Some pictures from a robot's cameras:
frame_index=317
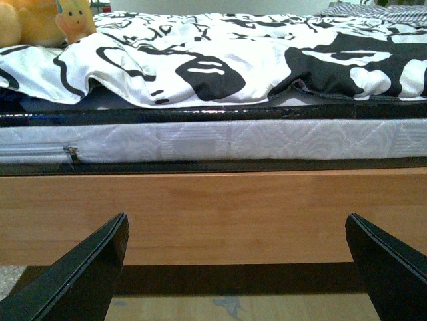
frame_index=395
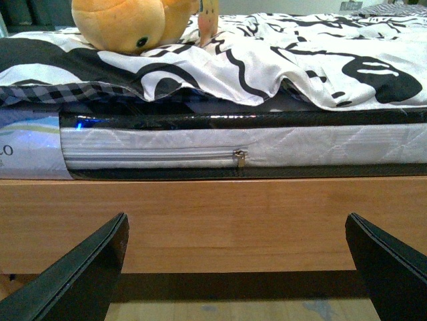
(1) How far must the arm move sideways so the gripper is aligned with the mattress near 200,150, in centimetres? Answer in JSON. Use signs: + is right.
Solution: {"right_cm": -2.3}
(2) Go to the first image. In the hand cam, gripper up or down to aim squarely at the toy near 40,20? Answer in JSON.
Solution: {"estimate": "up"}
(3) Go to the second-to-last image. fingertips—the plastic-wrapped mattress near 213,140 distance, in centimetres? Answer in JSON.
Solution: {"estimate_cm": 21.5}
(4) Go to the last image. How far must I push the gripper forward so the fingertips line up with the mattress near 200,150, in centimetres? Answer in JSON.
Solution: {"estimate_cm": 18.8}
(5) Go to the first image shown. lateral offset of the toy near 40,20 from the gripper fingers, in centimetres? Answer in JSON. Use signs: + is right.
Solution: {"right_cm": -23.4}
